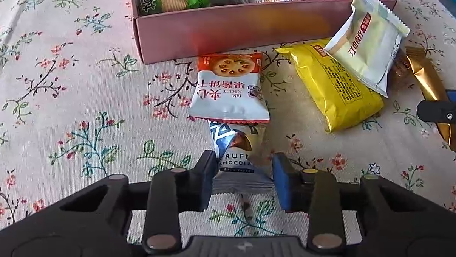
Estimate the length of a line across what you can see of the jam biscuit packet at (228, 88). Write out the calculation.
True span ≈ 4.4 cm
Edge pixels: (194, 89), (260, 88)
Span in pixels = √((260 - 194)² + (89 - 88)²) = 66 px
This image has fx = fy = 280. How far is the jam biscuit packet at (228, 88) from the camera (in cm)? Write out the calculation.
Depth = focal length × true span / span in pixels = 280 × 4.4 / 66 = 18.7 cm
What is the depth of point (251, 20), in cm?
20.8
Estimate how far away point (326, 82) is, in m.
0.20
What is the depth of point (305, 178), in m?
0.10
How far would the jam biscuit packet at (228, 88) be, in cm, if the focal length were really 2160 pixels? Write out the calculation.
Depth = focal length × true span / span in pixels = 2160 × 4.4 / 66 = 144.0 cm
